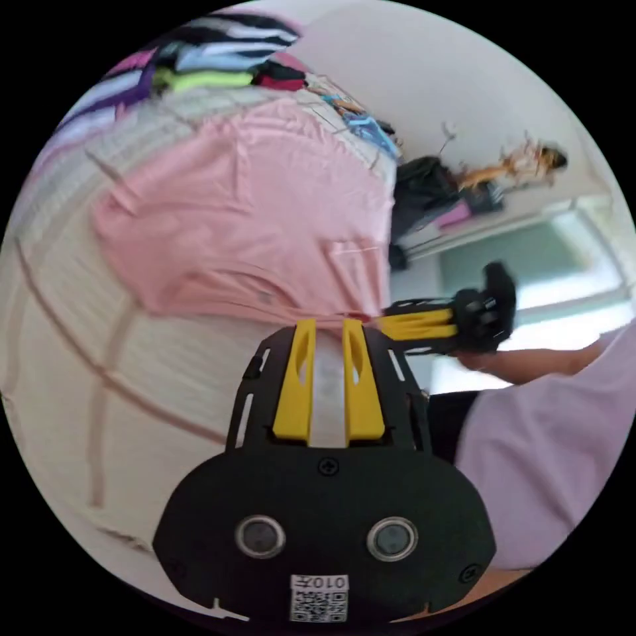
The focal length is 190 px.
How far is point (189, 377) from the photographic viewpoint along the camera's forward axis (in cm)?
17.8

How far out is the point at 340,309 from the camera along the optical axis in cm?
32.6

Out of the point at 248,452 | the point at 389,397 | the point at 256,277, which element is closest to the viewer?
the point at 248,452

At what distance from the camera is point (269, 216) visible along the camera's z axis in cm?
26.8

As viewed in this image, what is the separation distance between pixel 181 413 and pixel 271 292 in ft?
0.638

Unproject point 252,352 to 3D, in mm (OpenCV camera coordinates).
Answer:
(-86, 34, 229)

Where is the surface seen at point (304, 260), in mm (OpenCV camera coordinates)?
(-26, -108, 298)

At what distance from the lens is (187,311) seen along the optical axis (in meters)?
0.188

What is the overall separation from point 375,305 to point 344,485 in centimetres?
37.3

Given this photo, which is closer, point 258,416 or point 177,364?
point 258,416

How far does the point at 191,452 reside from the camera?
0.156 m

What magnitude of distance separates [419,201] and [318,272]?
1278 mm

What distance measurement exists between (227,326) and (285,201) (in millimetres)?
240

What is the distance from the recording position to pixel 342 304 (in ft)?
1.083

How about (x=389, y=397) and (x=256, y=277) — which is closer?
(x=389, y=397)

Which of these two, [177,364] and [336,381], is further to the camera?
[336,381]

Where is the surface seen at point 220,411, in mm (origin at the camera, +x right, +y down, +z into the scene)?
(-119, 103, 190)

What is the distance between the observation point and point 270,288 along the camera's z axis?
0.839 ft

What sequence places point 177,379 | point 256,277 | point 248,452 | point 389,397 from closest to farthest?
point 248,452, point 389,397, point 177,379, point 256,277

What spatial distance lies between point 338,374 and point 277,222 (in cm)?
27.2

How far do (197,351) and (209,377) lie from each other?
34mm

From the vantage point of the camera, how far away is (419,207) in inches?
41.80

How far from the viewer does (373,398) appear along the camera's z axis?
0.073 metres
